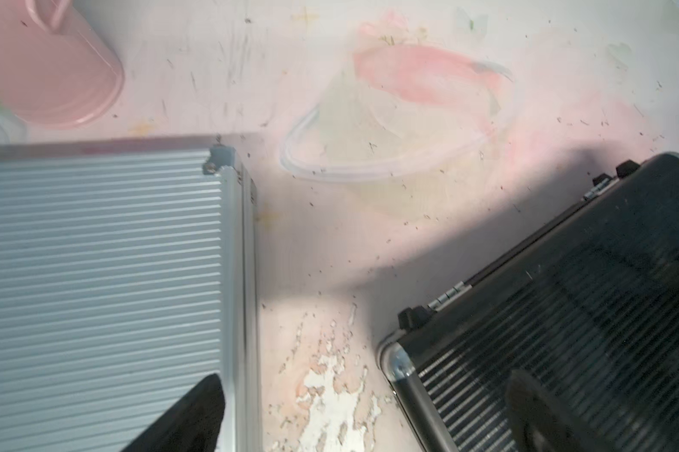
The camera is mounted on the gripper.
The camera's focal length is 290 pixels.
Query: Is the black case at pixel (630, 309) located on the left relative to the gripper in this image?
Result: Nope.
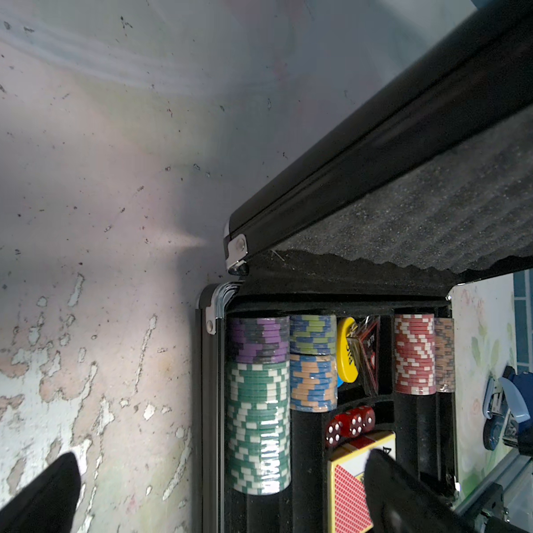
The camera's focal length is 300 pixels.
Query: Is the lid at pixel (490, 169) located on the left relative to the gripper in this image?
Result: Nope.
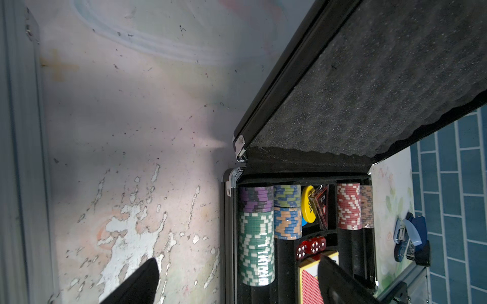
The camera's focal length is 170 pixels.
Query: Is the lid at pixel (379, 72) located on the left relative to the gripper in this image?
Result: Nope.
